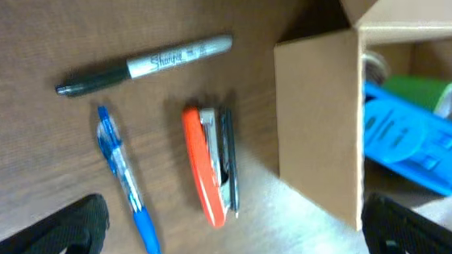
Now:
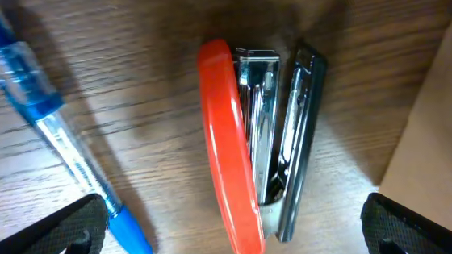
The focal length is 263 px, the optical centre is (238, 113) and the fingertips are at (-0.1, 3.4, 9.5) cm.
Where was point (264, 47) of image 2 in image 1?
[206, 111]
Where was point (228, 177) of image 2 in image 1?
[201, 166]
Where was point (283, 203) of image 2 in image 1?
[229, 182]
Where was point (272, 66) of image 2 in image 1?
[211, 114]
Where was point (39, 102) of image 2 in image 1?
[114, 143]
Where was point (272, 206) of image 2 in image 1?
[224, 185]
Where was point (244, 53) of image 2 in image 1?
[200, 110]
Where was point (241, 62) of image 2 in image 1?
[200, 113]
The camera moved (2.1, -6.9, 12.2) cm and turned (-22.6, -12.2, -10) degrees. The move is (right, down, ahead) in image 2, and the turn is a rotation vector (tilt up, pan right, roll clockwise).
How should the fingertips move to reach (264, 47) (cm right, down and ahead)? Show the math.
Same point in image 1: (206, 111)
Lens distortion: too large to triangulate
Depth by eye ≈ 9.5 cm
Right of the camera = (x - centre x) · depth / focal length = (264 - 238) · 9.5 / 263 = 0.9 cm
Down from the camera = (y - centre y) · depth / focal length = (47 - 113) · 9.5 / 263 = -2.4 cm
Offset = (right, down, depth) - fingertips = (0.9, -2.4, 9.5) - (-0.1, 3.4, 9.5) = (1.0, -5.8, 0.0) cm
Between the fingers? no
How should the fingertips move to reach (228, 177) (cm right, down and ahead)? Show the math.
Same point in image 1: (201, 166)
Lens distortion: small
Corrected for the turn = (201, 166) rotated by (22.6, 12.2, 10) degrees = (258, 59)
Disparity in y = 59 - 177 = -118 px
Pixels from centre = 59 - 113 = -54 px
Depth = (focal length · move down - pixels from centre · move ahead) / disparity = (263 · (-6.9) - (-54) · 12.2) / (-118) = (-1814.7 - (-658.8)) / (-118) = -1155.9 / (-118) = 9.8 cm
Right of the camera = (x - centre x) · depth / focal length = (228 - 238) · 9.8 / 263 = -0.4 cm
Down from the camera = (y - centre y) · depth / focal length = (177 - 113) · 9.8 / 263 = 2.4 cm
Offset = (right, down, depth) - fingertips = (-0.4, 2.4, 9.8) - (-0.1, 3.4, 9.5) = (-0.3, -1.0, 0.3) cm
Between the fingers? maybe
